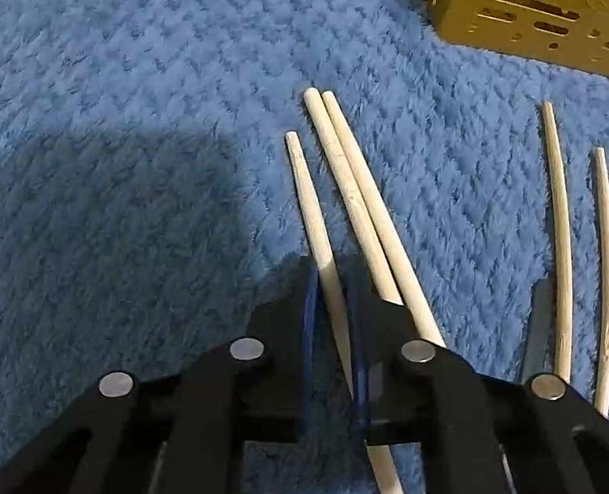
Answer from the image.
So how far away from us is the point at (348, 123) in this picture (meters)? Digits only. 0.14
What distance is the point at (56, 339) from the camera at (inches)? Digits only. 5
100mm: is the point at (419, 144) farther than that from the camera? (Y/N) Y
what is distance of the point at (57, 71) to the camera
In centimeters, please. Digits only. 14
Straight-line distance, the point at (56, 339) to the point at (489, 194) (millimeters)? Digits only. 156
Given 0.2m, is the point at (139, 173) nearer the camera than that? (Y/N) Y
